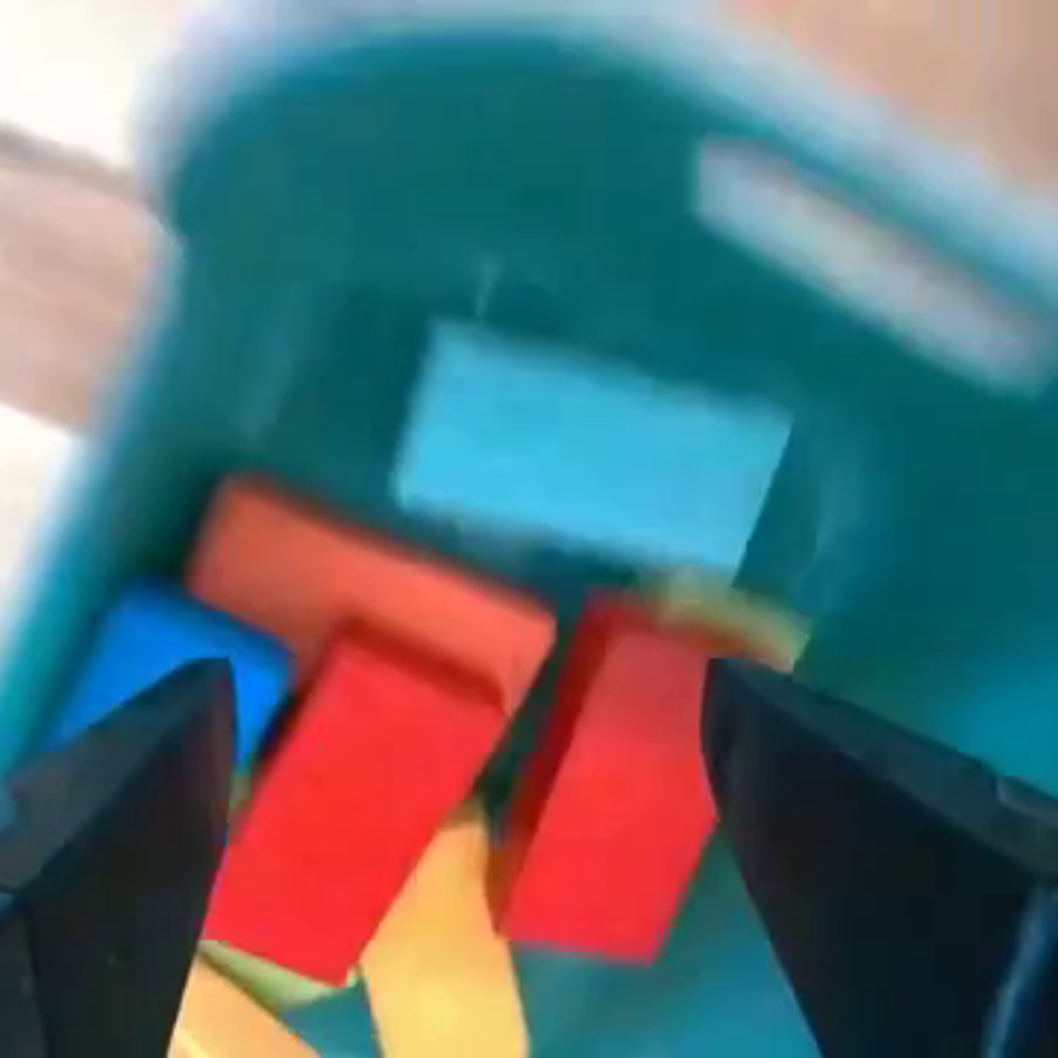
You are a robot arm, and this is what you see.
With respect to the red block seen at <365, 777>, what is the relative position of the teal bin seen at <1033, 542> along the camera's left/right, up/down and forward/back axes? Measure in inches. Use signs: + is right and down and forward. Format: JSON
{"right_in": 5, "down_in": -2, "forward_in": 1}
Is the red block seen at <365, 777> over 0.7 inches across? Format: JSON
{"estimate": true}
